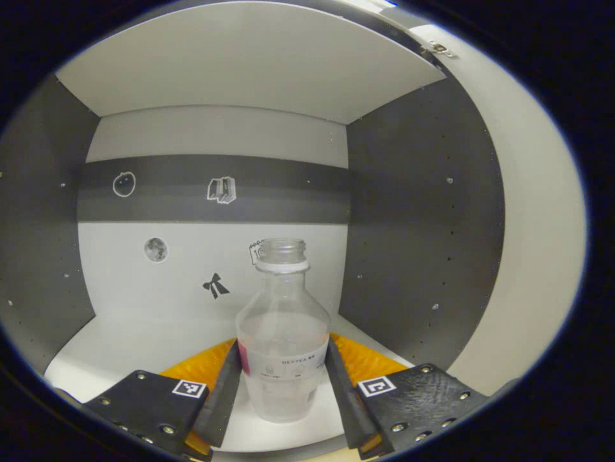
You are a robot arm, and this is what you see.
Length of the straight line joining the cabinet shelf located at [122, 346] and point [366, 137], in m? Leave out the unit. 0.588
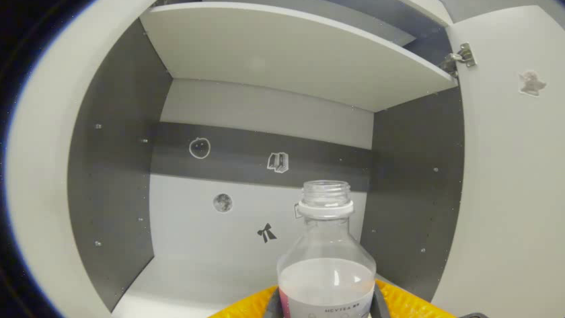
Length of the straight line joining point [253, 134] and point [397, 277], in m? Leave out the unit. 0.462
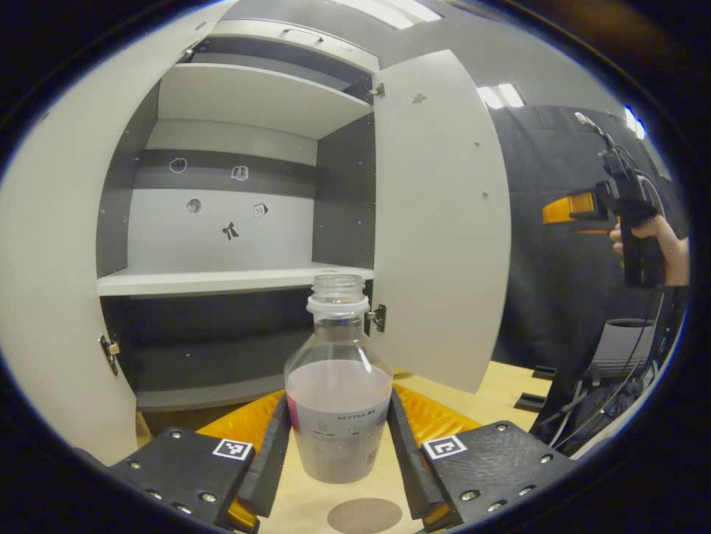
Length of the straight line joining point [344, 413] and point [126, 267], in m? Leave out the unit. 0.560
